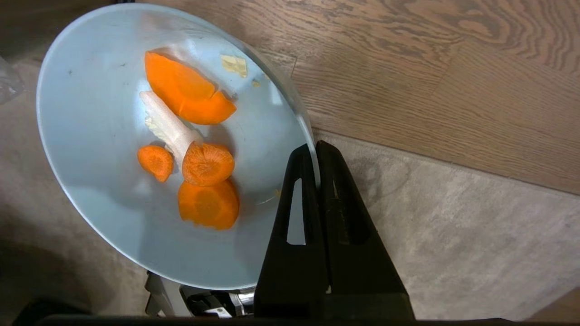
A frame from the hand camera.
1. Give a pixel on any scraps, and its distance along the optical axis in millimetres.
(199, 150), 139 mm
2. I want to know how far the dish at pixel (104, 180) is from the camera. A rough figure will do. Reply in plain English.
The dish at pixel (104, 180) sits 139 mm from the camera.
